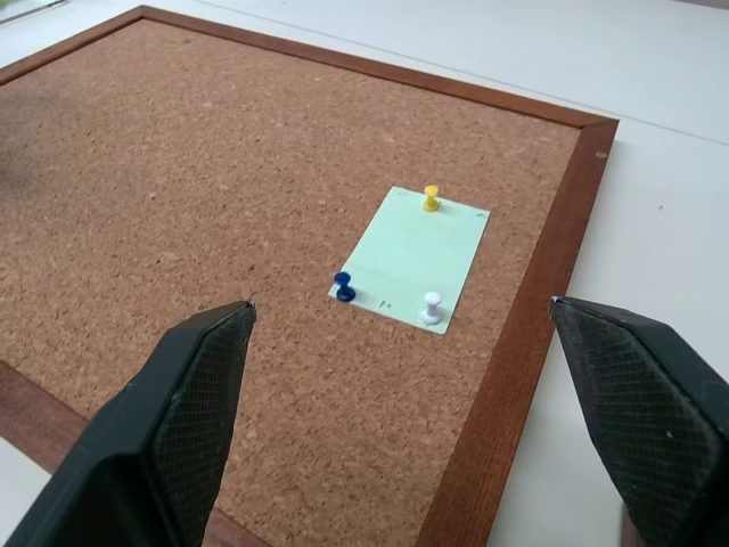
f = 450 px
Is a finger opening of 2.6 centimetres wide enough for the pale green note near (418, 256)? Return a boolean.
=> False
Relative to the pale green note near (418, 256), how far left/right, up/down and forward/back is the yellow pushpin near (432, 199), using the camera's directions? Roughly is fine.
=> Right: 1 centimetre, up: 3 centimetres, forward: 1 centimetre.
